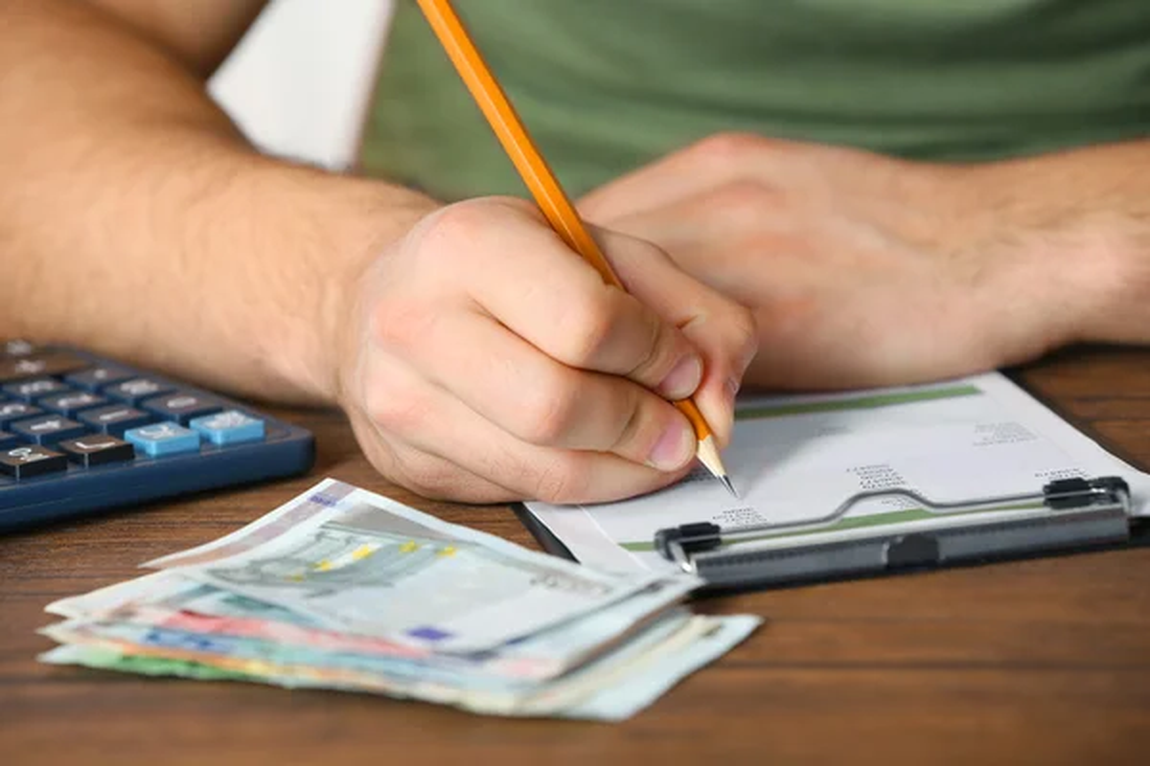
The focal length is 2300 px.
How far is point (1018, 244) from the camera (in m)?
0.74
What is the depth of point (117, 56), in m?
0.84
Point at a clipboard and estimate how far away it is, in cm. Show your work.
Pixel: (896, 552)
Endpoints: (551, 552), (1149, 523)
Size in the image = √((1149 − 551)² + (552 − 523)²) = 599 px
Physical size ≈ 14.6 cm
Depth = focal length × physical size / size in the image = 2300 × 14.6 / 599 = 56.1 cm
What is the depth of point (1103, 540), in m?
0.57
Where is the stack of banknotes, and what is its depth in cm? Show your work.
Pixel: (397, 613)
Endpoints: (58, 602), (742, 636)
Size in the image = √((742 − 58)² + (636 − 602)²) = 685 px
Physical size ≈ 15.5 cm
Depth = focal length × physical size / size in the image = 2300 × 15.5 / 685 = 52.0 cm
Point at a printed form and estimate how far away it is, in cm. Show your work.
Pixel: (855, 460)
Endpoints: (545, 523), (1149, 477)
Size in the image = √((1149 − 545)² + (523 − 477)²) = 606 px
Physical size ≈ 16.5 cm
Depth = focal length × physical size / size in the image = 2300 × 16.5 / 606 = 62.6 cm
